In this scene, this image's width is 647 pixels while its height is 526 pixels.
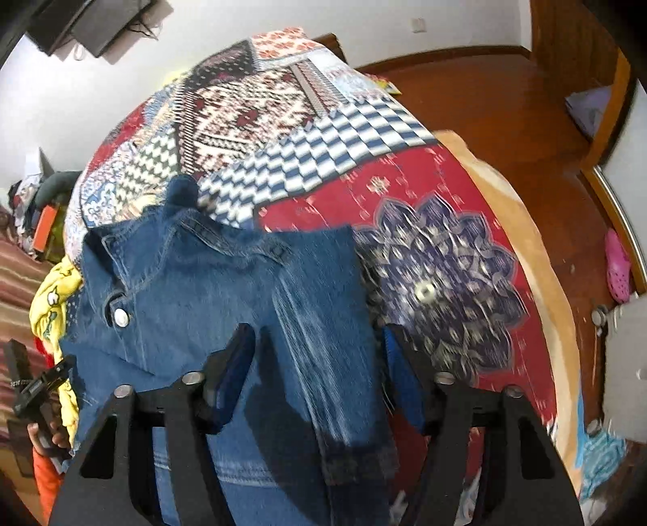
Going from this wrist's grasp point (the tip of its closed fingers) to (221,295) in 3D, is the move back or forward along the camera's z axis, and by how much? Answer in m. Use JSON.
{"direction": "forward", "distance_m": 0.023}

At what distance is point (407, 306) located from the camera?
117 millimetres

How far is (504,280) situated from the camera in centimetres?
10.7

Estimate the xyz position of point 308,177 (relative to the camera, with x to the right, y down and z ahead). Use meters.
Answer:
(-0.006, -0.073, 0.191)

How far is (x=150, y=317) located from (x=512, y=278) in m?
0.255

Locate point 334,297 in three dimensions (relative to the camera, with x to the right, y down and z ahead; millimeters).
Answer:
(7, 11, 96)

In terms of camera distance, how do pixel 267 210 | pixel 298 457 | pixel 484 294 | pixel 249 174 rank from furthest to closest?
1. pixel 249 174
2. pixel 267 210
3. pixel 484 294
4. pixel 298 457

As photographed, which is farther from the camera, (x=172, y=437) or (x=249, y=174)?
(x=249, y=174)

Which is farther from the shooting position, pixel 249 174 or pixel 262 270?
pixel 249 174

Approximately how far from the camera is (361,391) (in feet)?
0.274

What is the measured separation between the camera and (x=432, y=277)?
11.8 cm

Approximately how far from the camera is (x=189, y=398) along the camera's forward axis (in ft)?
0.204

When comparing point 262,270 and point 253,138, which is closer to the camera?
point 262,270

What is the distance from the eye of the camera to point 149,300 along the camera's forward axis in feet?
0.567

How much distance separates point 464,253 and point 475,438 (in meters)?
0.098

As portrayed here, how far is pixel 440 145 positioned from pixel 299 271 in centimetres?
14.7

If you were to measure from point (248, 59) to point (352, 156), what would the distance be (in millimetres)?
372

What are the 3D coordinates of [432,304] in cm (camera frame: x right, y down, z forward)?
(5.7, 1.8, 11.3)

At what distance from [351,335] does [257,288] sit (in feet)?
0.238

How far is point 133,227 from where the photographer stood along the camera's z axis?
20.3 centimetres

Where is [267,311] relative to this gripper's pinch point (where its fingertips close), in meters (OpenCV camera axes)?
(-0.028, -0.013, 0.005)

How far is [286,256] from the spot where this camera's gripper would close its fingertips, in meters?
0.050

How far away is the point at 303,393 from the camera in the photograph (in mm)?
89

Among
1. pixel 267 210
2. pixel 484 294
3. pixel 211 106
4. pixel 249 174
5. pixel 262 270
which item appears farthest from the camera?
pixel 211 106

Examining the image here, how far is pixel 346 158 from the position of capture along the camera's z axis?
181mm

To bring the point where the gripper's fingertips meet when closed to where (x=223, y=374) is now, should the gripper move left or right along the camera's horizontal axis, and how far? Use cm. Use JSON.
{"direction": "left", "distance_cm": 3.3}
